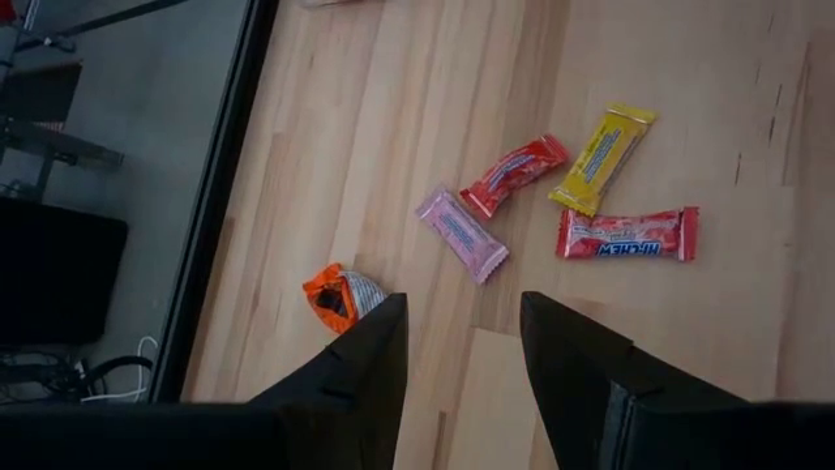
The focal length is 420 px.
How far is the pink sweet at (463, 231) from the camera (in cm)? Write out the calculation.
Physical size ≈ 2.2 cm
Edge pixels: (450, 245), (476, 219)
Size in the image = √((476 − 450)² + (245 − 219)²) = 37 px
Distance = focal length × physical size / size in the image = 420 × 2.2 / 37 = 25.0 cm
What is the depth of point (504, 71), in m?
0.264
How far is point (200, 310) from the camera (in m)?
0.365
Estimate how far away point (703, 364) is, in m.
0.185
